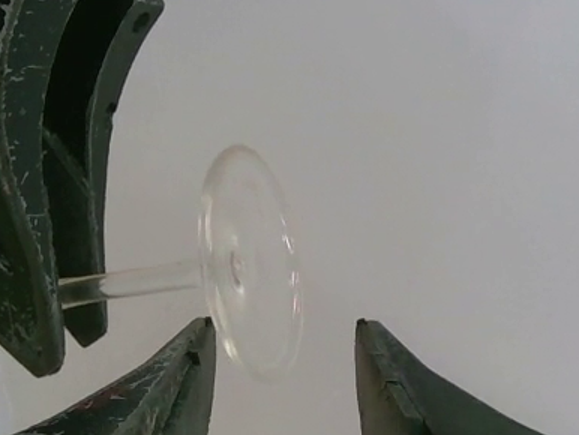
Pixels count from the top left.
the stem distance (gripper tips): 8.0 cm
